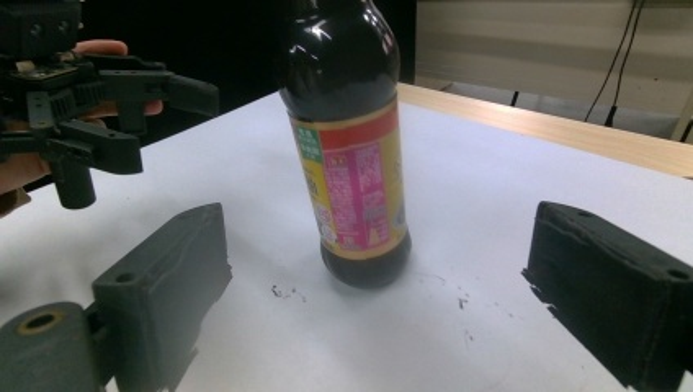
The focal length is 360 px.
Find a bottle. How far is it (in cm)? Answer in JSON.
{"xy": [337, 75], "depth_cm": 15.9}
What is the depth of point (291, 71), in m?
0.164
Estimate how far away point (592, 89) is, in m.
1.269
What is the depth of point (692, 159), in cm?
34.1
